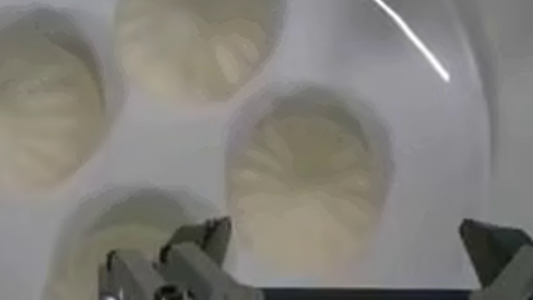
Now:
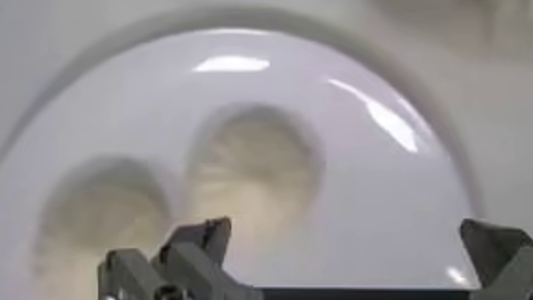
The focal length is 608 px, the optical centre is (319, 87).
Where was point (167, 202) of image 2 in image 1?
[98, 60]
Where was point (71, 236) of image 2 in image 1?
out of view
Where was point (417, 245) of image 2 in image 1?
[406, 96]
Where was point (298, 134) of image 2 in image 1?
out of view
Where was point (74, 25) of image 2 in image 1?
out of view
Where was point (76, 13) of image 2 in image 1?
out of view
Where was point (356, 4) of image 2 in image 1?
out of view
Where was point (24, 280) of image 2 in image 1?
out of view
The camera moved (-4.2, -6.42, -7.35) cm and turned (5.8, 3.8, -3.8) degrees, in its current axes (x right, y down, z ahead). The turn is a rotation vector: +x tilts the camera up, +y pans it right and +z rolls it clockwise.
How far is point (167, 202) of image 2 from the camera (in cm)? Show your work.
In image 1: (98, 60)
Lens distortion: small
Without the rotation = (98, 60) rotated by (-5.8, -3.8, 3.8) degrees = (52, 105)
Disparity in x = 52 - 167 = -115 px
Pixels from centre = 52 - 319 = -267 px
Depth = (focal length * move right - pixels from centre * move ahead) / disparity = (608 * (-4.2) - (-267) * (-7.35)) / (-115) = (-2553.6 - 1962.45) / (-115) = -4516.05 / (-115) = 39.3 cm
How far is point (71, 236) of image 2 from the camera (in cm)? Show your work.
In image 1: out of view, so can't triangulate
Depth ~ 36.4 cm
